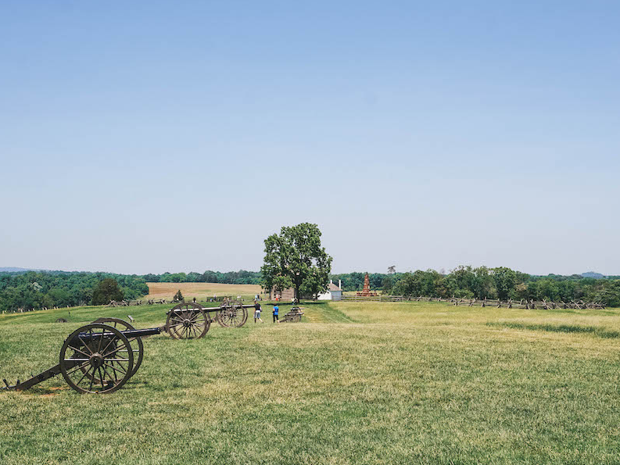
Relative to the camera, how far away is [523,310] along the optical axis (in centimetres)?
5921

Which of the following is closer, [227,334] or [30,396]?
[30,396]

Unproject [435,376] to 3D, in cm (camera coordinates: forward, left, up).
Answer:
(1776, -392, -450)

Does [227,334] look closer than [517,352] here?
No

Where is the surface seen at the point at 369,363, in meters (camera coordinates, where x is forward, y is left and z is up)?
(20.19, -2.10, -4.66)

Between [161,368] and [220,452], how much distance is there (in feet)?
30.1

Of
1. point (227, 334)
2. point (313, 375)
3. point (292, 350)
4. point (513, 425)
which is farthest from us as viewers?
point (227, 334)

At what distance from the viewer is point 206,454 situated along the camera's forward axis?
10.1 metres

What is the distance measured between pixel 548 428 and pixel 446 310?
174 ft

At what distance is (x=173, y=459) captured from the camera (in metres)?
9.86

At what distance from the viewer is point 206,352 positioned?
22.4m

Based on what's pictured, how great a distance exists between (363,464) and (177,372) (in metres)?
9.83

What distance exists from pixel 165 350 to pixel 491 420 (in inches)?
566

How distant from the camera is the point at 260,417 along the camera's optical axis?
12.6 meters

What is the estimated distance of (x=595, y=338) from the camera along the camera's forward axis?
31.0 m

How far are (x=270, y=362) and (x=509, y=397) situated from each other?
8607 millimetres

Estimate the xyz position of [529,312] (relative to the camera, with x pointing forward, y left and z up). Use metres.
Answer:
(54.80, -21.18, -7.74)

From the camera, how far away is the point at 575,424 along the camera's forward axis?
1203 centimetres

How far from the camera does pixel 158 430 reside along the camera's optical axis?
11609 mm

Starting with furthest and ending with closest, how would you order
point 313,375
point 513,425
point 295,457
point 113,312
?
point 113,312, point 313,375, point 513,425, point 295,457

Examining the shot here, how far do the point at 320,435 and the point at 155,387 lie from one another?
649 cm

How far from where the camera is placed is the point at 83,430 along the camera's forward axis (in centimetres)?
1155

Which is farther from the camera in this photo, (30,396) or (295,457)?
(30,396)
